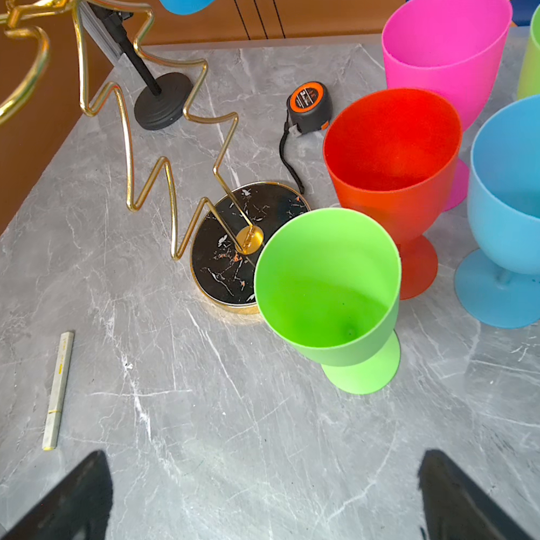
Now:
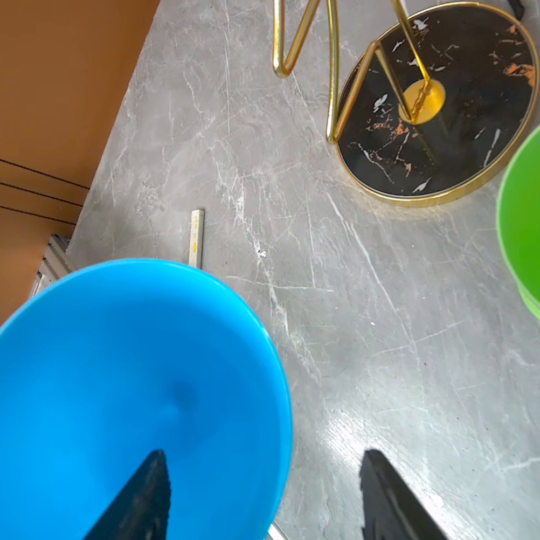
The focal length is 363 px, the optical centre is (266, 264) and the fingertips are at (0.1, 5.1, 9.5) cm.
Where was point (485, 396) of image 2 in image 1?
[309, 456]
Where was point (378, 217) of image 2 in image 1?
[226, 324]
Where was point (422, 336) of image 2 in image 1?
[261, 416]
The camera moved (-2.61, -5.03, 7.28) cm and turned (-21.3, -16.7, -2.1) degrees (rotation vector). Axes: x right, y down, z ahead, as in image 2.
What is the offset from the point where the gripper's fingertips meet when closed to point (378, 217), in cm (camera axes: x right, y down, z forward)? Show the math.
Same point in image 1: (226, 324)
Lens distortion: small
With the camera's turn undone = (226, 324) rotated by (21.3, 16.7, 2.1) degrees = (334, 187)
Parallax in x = 334 − 378 = -44 px
Pixels from centre = 334 − 266 = 68 px
Depth = (focal length × move right − pixels from centre × move ahead) / parallax = (363 × (-2.61) − 68 × 7.28) / (-44) = (-947.43 − 495.04) / (-44) = -1442.47 / (-44) = 32.8 cm
Right of the camera ≈ 10.1 cm
Down from the camera ≈ -3.9 cm
Offset = (right, down, depth) − fingertips = (10.1, -3.9, 32.8) − (0.1, 5.1, 9.5) = (10.0, -9.0, 23.3) cm
Would the fingertips close on that exact spot? no
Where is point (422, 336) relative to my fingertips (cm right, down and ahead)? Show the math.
Same point in image 1: (261, 416)
Lens distortion: small, but non-square pixels can throw off triangulation
Estimated depth ≈ 29.2 cm
Right of the camera ≈ 12.5 cm
Down from the camera ≈ 5.4 cm
Offset = (right, down, depth) − fingertips = (12.5, 5.4, 29.2) − (0.1, 5.1, 9.5) = (12.4, 0.3, 19.7) cm
Would the fingertips close on that exact spot? no
